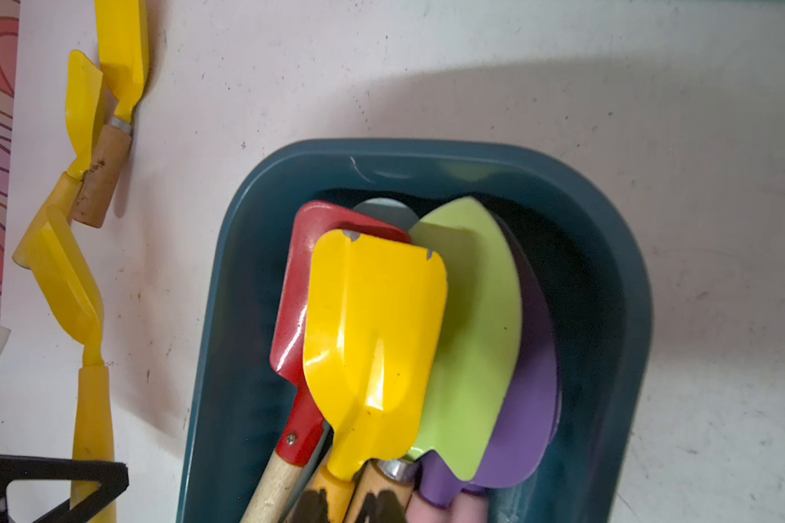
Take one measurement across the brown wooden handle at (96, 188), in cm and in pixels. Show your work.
True size ≈ 8.0 cm
Edge pixels: (84, 224), (119, 129)
Apparent size = √((119 − 84)² + (224 − 129)²) = 101 px
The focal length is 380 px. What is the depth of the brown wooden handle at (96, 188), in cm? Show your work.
Distance from the camera = focal length × true size ÷ apparent size = 380 × 8.0 ÷ 101 = 30.1 cm
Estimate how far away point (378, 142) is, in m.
0.135
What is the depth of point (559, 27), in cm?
16.5
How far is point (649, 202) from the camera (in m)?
0.148
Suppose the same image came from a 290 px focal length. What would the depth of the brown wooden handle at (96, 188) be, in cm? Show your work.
Distance from the camera = focal length × true size ÷ apparent size = 290 × 8.0 ÷ 101 = 23.0 cm
